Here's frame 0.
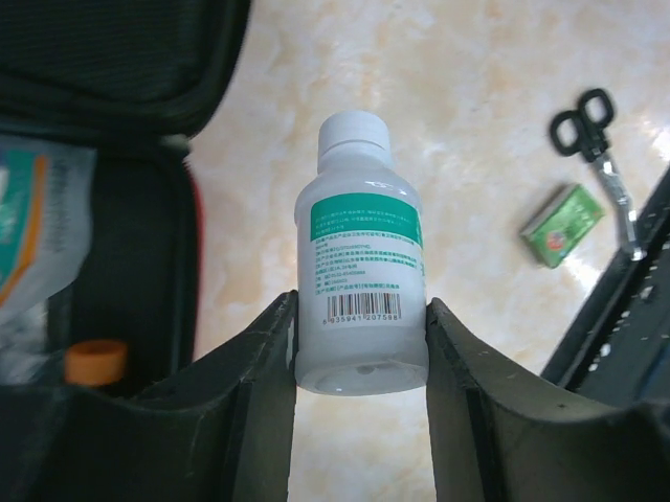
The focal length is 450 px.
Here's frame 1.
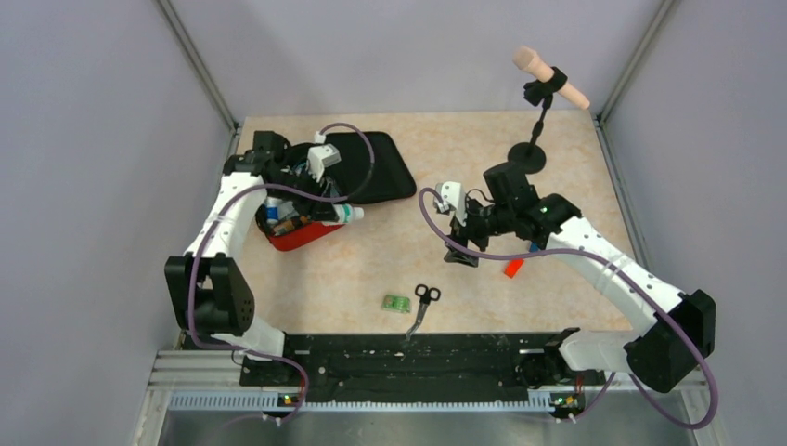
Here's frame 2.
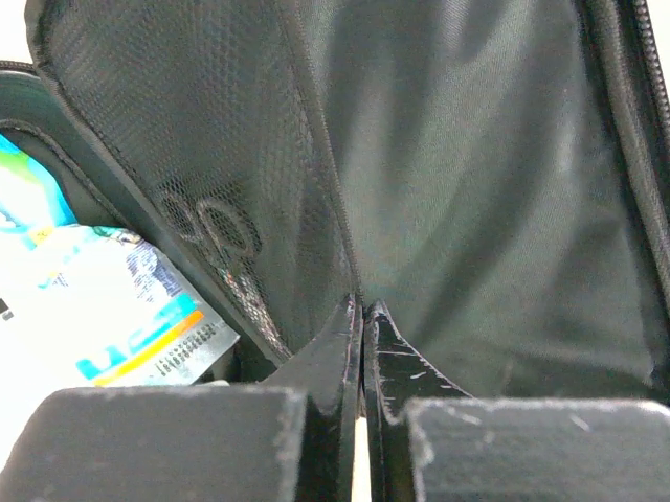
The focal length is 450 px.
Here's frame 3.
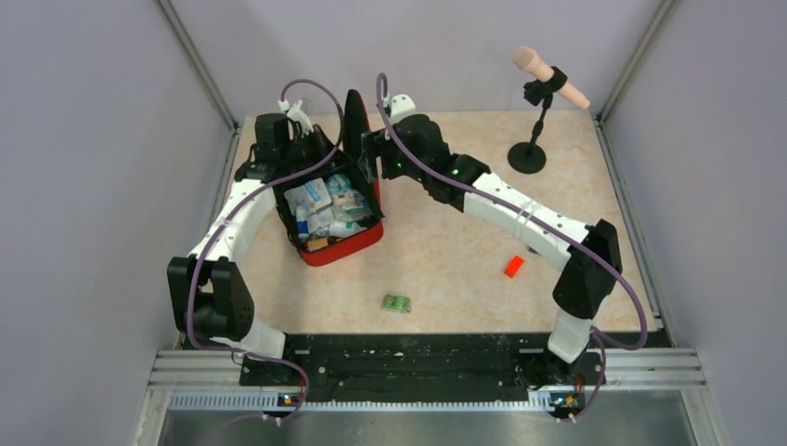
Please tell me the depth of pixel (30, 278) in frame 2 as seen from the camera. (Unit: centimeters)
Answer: About 25.3 cm.
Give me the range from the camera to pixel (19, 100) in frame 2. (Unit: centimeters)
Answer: About 24.7 cm.
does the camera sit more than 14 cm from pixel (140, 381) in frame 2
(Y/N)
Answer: Y.
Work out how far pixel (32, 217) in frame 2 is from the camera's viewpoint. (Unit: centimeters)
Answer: About 26.2 cm.
